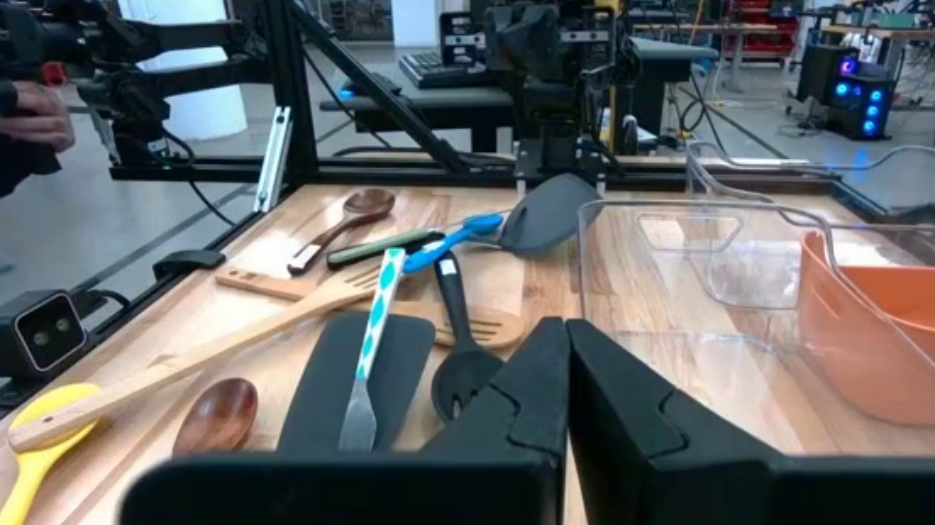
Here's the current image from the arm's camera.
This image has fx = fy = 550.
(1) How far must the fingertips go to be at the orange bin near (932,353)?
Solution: 29.7 cm
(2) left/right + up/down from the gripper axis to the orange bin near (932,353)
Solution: 22.1 cm to the right, then 10.7 cm down
